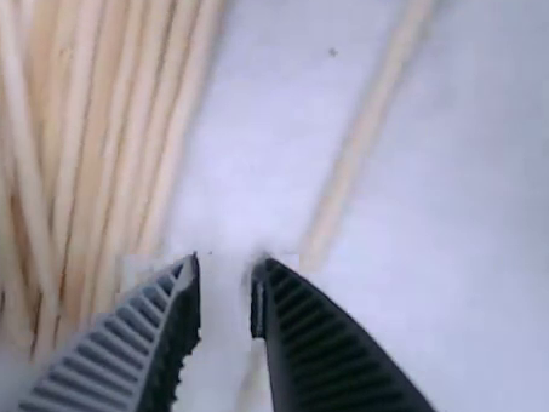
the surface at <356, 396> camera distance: 3.7 inches.
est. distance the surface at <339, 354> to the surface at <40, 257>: 3.6 inches.
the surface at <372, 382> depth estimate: 3.8 inches.
